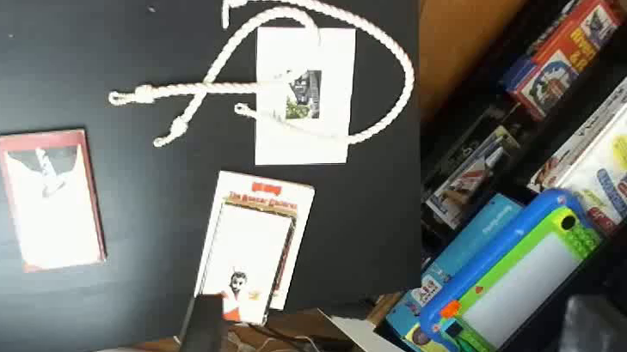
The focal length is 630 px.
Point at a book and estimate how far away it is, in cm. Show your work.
Location: (41, 156)
Opposite edges: (38, 133), (62, 267)
Size in the image = √((62 − 38)² + (267 − 133)²) = 136 px
Real size ≈ 18.5 cm
Depth = focal length × real size / size in the image = 630 × 18.5 / 136 = 85.7 cm
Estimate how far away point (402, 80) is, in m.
0.85
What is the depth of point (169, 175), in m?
0.85
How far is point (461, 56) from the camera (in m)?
1.37
